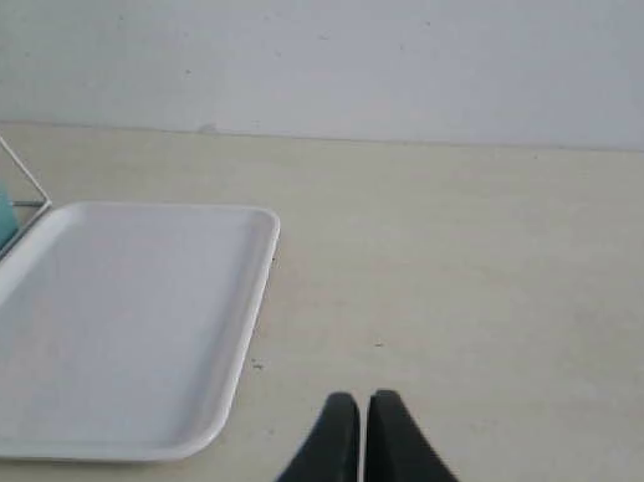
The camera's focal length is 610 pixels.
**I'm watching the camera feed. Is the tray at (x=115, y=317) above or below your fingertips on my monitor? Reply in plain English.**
In the image, the tray at (x=115, y=317) is above the fingertips.

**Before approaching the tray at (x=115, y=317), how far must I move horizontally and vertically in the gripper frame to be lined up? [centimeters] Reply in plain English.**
Shift 16.3 cm left and 9.7 cm down.

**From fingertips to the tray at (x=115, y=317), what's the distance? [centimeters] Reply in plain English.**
I'd put it at 33.0 cm.

